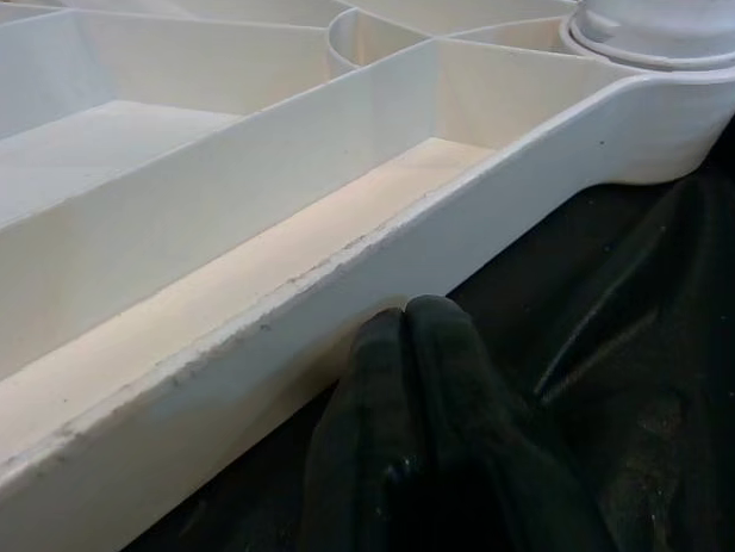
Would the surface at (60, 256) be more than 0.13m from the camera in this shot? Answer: No.
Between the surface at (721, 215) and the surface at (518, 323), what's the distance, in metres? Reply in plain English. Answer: The estimated distance from the surface at (518, 323) to the surface at (721, 215) is 0.075m.
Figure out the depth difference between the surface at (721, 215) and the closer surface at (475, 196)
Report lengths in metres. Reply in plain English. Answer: In this image, the surface at (721, 215) is behind the surface at (475, 196) by roughly 0.041m.
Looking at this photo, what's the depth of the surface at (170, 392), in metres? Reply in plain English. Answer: From the lens, the surface at (170, 392) is about 0.065m away.
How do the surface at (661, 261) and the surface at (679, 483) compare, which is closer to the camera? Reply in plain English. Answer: Of the surface at (661, 261) and the surface at (679, 483), the lower depth value goes to the surface at (679, 483).
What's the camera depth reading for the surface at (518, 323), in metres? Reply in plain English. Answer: From the lens, the surface at (518, 323) is about 0.112m away.
